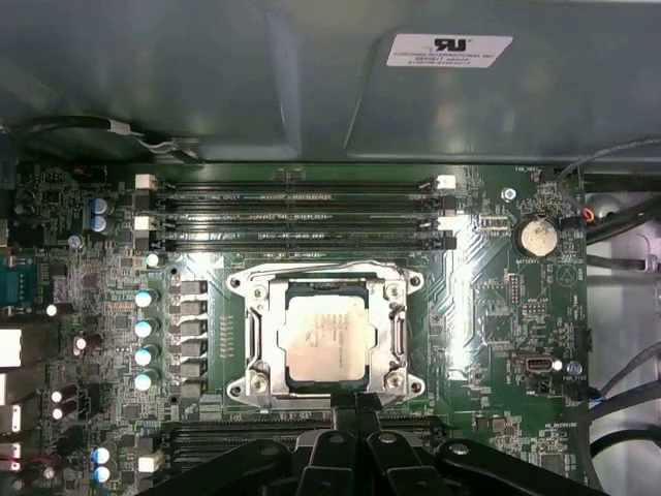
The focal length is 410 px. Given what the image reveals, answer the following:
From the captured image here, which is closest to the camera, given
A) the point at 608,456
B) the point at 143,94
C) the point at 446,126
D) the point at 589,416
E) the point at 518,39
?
the point at 518,39

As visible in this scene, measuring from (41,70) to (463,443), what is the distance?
16.8cm

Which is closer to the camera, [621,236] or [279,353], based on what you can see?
[279,353]

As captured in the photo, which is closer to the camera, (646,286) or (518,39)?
(518,39)

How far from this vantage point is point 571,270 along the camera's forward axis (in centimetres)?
22.5

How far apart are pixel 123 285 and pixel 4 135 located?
8.4 cm

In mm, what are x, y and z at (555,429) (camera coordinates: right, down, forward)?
(124, 97, 222)

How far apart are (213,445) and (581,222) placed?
22.0cm

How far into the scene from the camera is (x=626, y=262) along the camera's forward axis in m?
0.24

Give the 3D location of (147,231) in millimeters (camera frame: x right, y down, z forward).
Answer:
(-89, -10, 197)

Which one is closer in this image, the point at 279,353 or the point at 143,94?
the point at 143,94

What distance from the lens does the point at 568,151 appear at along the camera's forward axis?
208mm

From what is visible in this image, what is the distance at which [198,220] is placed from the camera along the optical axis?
0.700 feet

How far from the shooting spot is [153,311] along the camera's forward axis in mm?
213

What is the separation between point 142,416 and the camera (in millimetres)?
211

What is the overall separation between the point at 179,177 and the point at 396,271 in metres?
0.12

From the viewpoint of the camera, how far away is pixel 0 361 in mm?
180

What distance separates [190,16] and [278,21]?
0.02m

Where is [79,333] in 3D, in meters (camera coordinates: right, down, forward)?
(-0.131, 0.042, 0.211)

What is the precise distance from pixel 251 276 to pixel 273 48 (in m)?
0.12

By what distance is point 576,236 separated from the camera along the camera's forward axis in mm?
226

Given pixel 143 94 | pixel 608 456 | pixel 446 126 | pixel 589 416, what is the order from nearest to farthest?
pixel 143 94
pixel 446 126
pixel 589 416
pixel 608 456

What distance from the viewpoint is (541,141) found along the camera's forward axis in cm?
19.0
